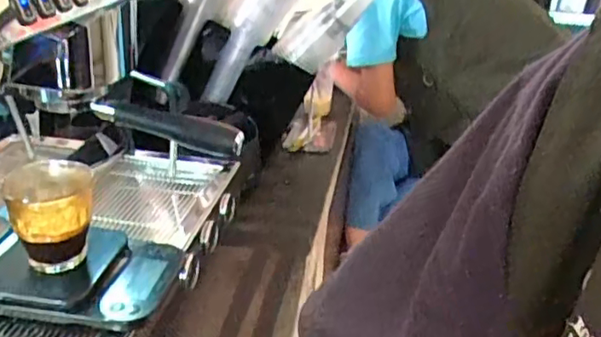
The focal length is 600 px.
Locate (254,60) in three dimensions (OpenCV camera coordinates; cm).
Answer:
(-8.9, -20.8, 115.0)

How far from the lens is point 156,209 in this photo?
829mm

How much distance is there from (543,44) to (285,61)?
874mm

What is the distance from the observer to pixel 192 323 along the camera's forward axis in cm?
72.9

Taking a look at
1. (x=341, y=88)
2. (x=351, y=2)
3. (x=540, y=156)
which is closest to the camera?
(x=540, y=156)

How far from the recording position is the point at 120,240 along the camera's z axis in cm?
64.7

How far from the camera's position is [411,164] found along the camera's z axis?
6.385ft

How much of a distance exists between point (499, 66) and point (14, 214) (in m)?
1.344

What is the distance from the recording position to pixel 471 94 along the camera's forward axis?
1.604 metres

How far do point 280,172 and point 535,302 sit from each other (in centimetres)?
95.7

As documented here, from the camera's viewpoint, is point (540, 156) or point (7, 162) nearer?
point (540, 156)

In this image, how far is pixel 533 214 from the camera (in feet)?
0.820

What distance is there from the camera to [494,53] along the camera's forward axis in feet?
5.125

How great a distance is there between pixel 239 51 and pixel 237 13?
8.8 centimetres

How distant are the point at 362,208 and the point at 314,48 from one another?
82.6 cm

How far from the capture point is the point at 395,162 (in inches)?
73.53

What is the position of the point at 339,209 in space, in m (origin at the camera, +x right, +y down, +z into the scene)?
(0.111, 0.117, 1.724)

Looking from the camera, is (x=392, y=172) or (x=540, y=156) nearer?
(x=540, y=156)

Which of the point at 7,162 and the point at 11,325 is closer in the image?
the point at 11,325

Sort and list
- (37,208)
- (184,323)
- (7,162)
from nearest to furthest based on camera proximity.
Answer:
(37,208) < (184,323) < (7,162)

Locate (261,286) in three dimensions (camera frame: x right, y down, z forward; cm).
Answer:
(-5.5, 16.5, 85.1)

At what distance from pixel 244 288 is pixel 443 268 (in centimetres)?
60.1

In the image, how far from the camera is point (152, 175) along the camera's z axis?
0.853 meters
